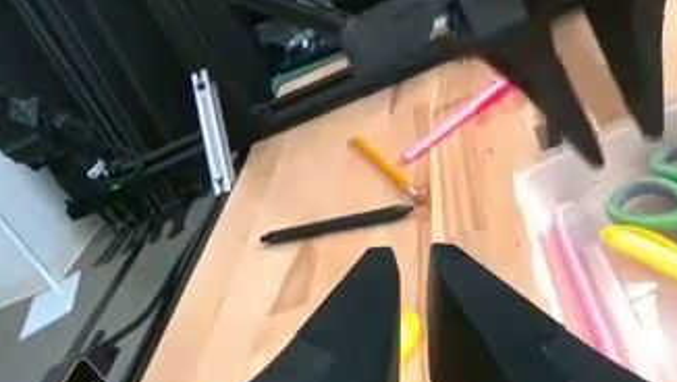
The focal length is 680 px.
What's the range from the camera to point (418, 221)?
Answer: 49.6 cm from the camera.
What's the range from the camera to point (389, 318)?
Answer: 7.8 cm from the camera.
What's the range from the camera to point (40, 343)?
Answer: 290.3 cm from the camera.
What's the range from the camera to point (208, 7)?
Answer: 75.5 cm from the camera.
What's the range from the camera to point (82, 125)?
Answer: 88.1 cm from the camera.
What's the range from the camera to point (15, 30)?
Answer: 295.6 cm from the camera.
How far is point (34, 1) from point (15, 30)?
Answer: The distance is about 21.0 cm.
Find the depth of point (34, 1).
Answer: Looks like 282.9 cm.
